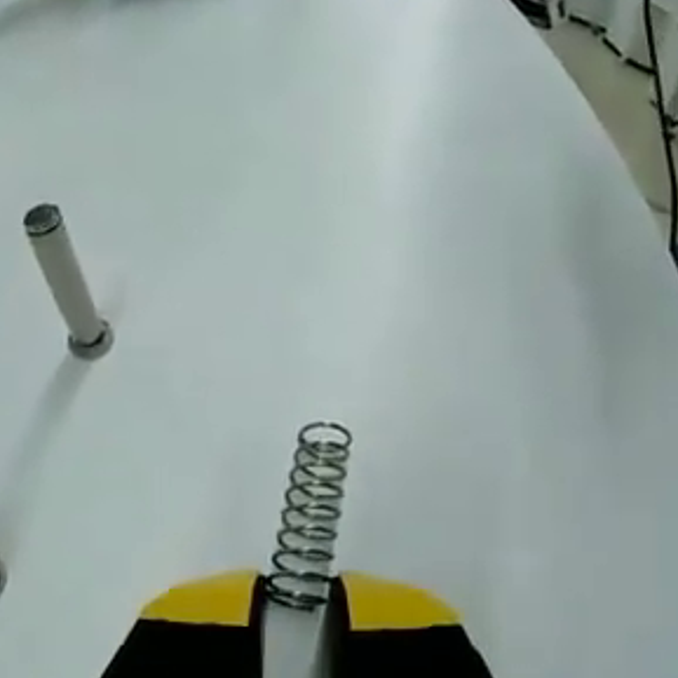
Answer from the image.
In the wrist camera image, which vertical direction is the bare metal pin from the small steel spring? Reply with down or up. Up.
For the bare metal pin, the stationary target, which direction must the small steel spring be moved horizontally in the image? Left.
